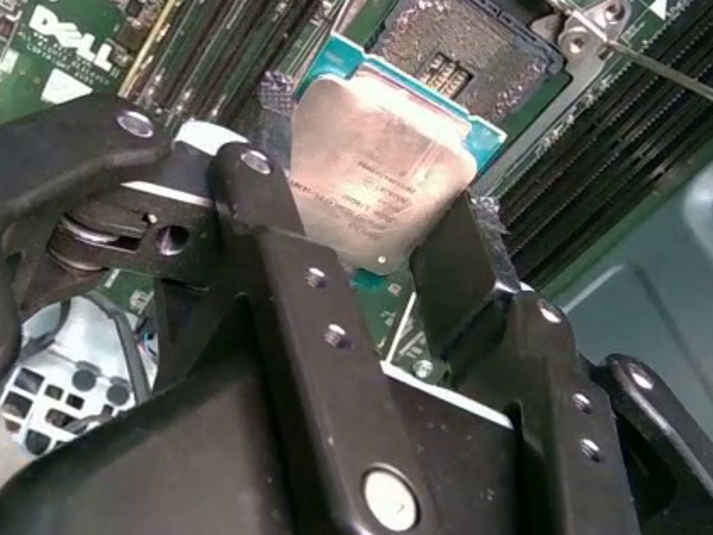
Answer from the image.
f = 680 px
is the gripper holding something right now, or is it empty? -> Holding something
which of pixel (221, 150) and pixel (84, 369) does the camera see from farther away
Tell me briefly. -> Pixel (84, 369), by depth.
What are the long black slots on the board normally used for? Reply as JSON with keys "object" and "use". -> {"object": "memory slots", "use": "holding RAM modules"}
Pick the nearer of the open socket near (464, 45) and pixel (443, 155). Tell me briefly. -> That would be pixel (443, 155).
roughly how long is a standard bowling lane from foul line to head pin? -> About 18.3 m (60 ft)
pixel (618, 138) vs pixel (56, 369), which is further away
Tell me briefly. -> Pixel (56, 369) is the farther one.
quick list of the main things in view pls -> Black gripper, CPU, circuit board, CPU socket, memory slots
